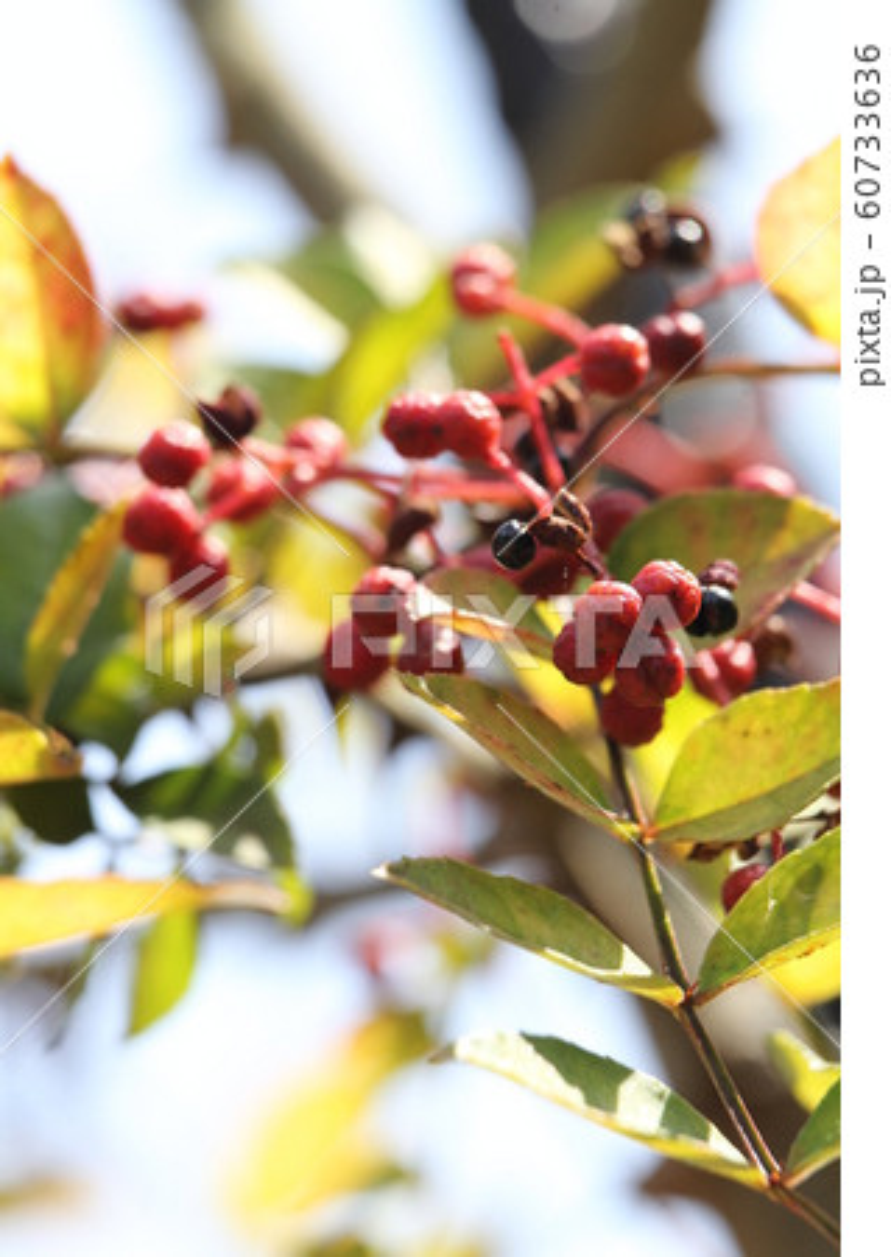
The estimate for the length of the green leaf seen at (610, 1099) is 0.7 inches.
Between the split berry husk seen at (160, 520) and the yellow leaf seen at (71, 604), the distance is 0.4 inches.
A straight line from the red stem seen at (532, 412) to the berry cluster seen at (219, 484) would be 1.0 inches long.
